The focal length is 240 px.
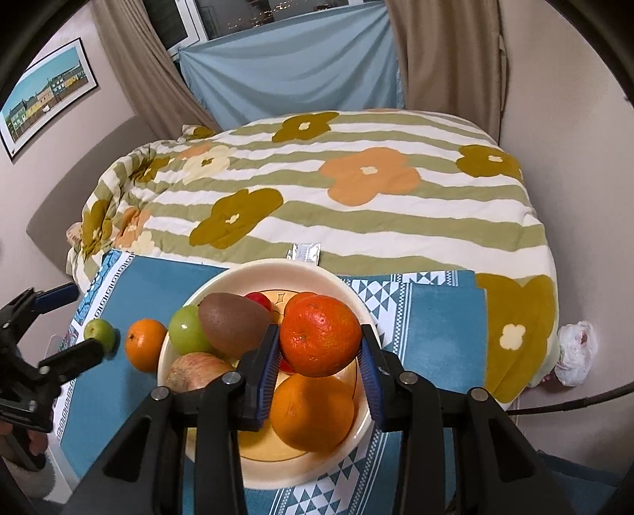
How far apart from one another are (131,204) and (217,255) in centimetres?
74.7

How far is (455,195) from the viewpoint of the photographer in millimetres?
513

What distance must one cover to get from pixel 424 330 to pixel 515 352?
27.6 centimetres

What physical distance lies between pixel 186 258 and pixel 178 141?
1203mm

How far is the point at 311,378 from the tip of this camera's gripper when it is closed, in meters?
0.036

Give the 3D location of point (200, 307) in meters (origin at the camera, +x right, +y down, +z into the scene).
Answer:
(-0.090, 0.028, 0.170)

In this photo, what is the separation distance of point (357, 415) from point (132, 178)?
1.367m

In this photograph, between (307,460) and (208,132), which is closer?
(307,460)

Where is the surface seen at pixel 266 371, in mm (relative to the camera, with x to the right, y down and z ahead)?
(-18, 36, 80)

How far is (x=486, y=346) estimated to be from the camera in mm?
159

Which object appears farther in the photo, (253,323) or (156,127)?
(156,127)

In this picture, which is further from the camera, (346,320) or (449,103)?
(449,103)

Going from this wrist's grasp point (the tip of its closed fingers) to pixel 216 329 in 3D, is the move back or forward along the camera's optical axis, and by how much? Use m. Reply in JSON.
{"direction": "forward", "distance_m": 0.031}

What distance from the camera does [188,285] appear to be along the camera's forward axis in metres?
0.285

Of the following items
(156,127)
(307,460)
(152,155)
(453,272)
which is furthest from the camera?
(156,127)

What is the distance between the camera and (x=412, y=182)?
1.897 ft

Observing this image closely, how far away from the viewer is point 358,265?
1.560 feet

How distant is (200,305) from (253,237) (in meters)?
0.407

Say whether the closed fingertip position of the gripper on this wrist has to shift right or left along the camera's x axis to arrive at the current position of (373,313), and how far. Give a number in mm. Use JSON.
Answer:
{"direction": "right", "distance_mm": 48}

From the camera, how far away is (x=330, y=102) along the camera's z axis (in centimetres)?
114.2

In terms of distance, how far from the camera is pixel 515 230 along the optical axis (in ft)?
1.302

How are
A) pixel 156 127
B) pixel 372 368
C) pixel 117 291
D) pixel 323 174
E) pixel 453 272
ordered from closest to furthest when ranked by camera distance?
1. pixel 372 368
2. pixel 453 272
3. pixel 117 291
4. pixel 323 174
5. pixel 156 127

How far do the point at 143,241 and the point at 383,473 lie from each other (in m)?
0.950

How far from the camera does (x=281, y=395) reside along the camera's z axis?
14.1 cm

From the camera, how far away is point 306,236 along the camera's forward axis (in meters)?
0.551

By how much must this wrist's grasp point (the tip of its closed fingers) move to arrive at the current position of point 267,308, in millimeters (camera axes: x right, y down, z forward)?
(-45, -4, 81)

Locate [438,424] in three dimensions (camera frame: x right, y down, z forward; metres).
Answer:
(0.033, 0.043, 0.051)
